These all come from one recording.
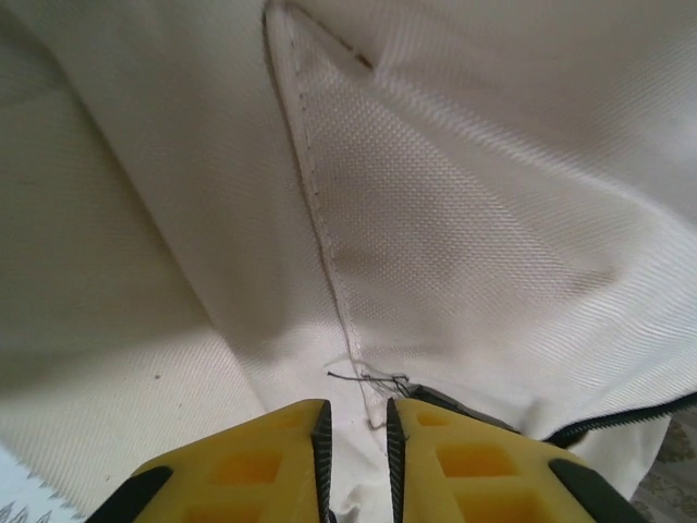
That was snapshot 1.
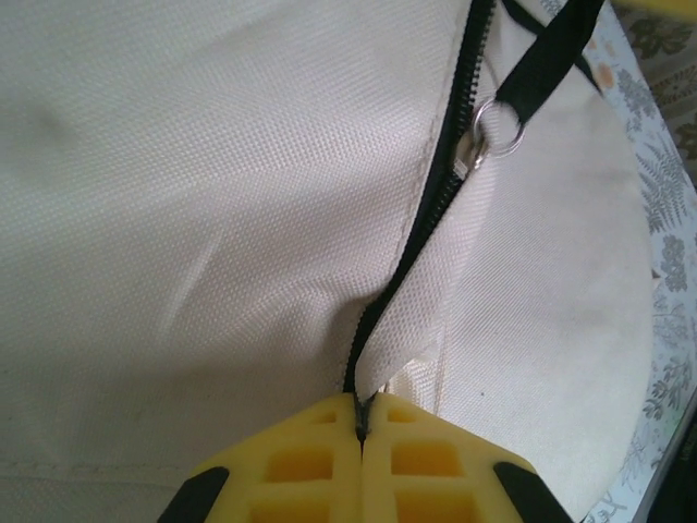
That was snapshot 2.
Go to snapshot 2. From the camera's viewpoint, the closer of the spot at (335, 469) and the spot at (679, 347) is the spot at (335, 469).
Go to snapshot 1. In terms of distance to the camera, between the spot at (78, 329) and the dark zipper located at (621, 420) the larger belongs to the dark zipper located at (621, 420).
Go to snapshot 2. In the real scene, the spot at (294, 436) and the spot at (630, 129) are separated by 51cm, point to point.
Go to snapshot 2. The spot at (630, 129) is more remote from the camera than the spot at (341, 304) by 34cm.
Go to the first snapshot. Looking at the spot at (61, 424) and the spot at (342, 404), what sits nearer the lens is the spot at (61, 424).
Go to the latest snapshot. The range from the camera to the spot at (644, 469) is 33cm.
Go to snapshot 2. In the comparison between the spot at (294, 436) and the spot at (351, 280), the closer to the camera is the spot at (294, 436).
